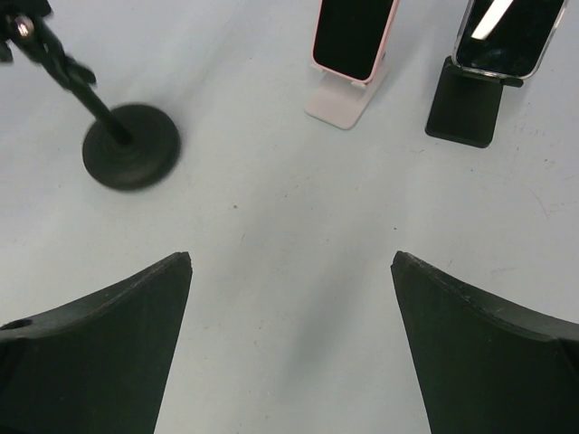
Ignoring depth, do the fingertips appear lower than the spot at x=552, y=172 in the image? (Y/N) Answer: Y.
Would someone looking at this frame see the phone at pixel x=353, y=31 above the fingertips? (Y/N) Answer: Y.
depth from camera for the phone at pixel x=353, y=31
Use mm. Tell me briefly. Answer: About 344 mm.
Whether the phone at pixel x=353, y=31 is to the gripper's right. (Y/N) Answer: Y
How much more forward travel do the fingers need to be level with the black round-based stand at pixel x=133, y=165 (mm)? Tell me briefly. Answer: Around 220 mm to go.
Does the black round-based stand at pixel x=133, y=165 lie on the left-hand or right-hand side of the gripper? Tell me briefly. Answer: Left, as far as I can tell.
